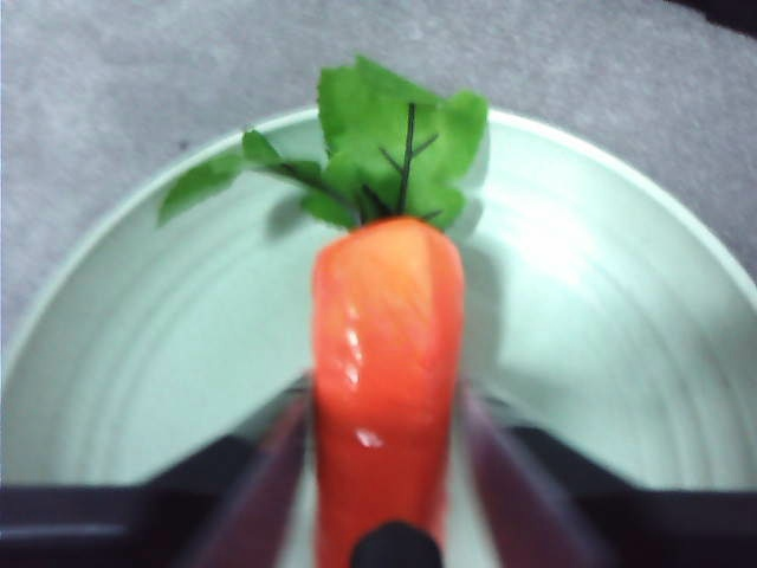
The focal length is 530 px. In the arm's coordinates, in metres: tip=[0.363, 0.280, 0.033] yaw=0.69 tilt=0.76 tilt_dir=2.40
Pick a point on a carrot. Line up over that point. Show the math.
Carrot: pixel (385, 343)
Where the gripper would land: (387, 385)
Gap right in the picture ≈ 0.002 m
Gap up in the picture ≈ 0.005 m
Picture right, in the arm's axes = (cos(yaw), sin(yaw)) = (cos(0.69), sin(0.69)) = (0.771, 0.637)
Picture up, in the arm's axes = (-sin(yaw), cos(yaw)) = (-0.637, 0.771)
Move = gap right · picture right + gap up · picture up = 0.002 · (0.771, 0.637) + 0.005 · (-0.637, 0.771) = (-0.002, 0.005) m
Target = tip + move = (0.363, 0.280) + (-0.002, 0.005) = (0.361, 0.285) m
Distance to move = √((-0.002)² + 0.005²) = 0.005 m
Lined up before the move (within 0.02 m)? 0.005 < 0.02, so yes
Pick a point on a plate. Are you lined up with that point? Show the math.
Plate: pixel (591, 297)
Where the gripper would land: (387, 385)
Gap right in the picture ≈ 0.056 m
Gap up in the picture ≈ 0.027 m
Picture right, in the arm's axes = (cos(yaw), sin(yaw)) = (cos(0.69), sin(0.69)) = (0.771, 0.637)
Picture up, in the arm's axes = (-sin(yaw), cos(yaw)) = (-0.637, 0.771)
Move = gap right · picture right + gap up · picture up = 0.056 · (0.771, 0.637) + 0.027 · (-0.637, 0.771) = (0.026, 0.056) m
Target = tip + move = (0.363, 0.280) + (0.026, 0.056) = (0.389, 0.336) m
Distance to move = √(0.026² + 0.056²) = 0.062 m
Lined up (within 0.02 m)? 0.062 ≥ 0.02, so no
